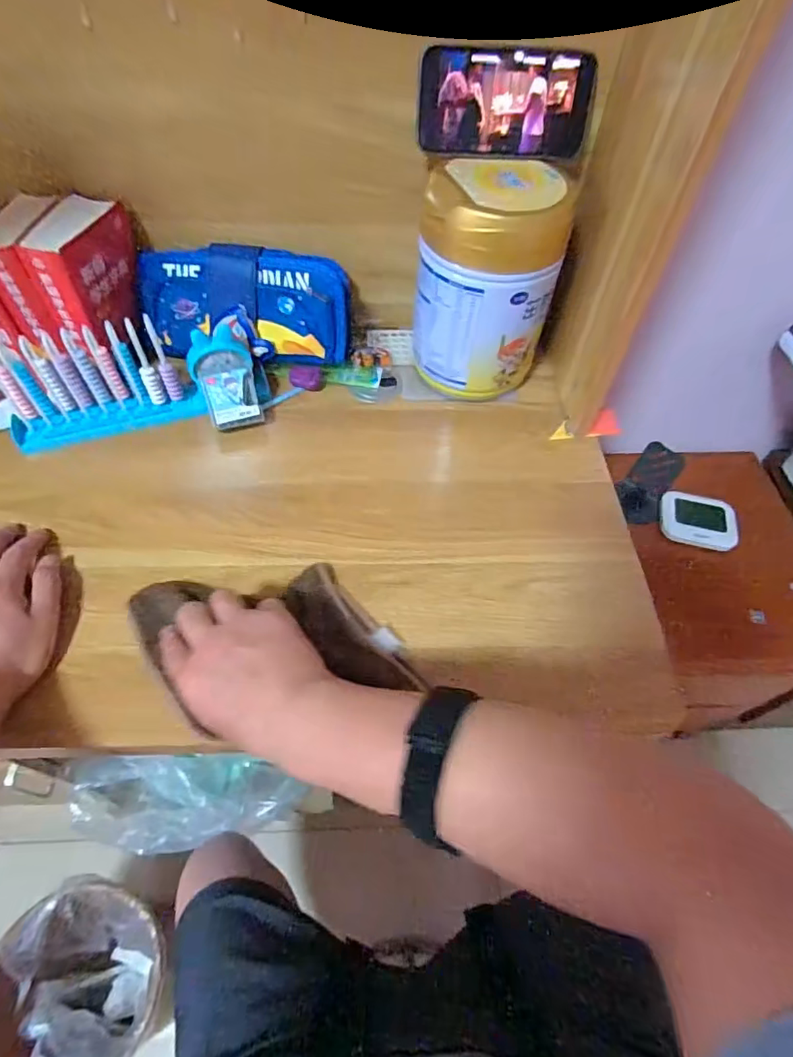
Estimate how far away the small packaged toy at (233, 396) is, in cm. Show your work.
Edges: (224, 371), (240, 429)
Real span across the line of sight ≈ 5.9 cm
Span in pixels = sqrt((240 - 224)^2 + (429 - 371)^2) = 60 px
Focal length ≈ 520 px
Distance = focal length * real span / span in pixels = 520 * 5.9 / 60 = 51.1 cm
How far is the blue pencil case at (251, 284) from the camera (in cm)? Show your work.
Edges: (138, 297), (352, 308)
Real span across the line of sight ≈ 22.8 cm
Span in pixels = sqrt((352 - 138)^2 + (308 - 297)^2) = 214 px
Distance = focal length * real span / span in pixels = 520 * 22.8 / 214 = 55.4 cm
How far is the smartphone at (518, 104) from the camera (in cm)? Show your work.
Edges: (417, 97), (592, 108)
Real span across the line of sight ≈ 14.7 cm
Span in pixels = sqrt((592 - 417)^2 + (108 - 97)^2) = 175 px
Distance = focal length * real span / span in pixels = 520 * 14.7 / 175 = 43.7 cm
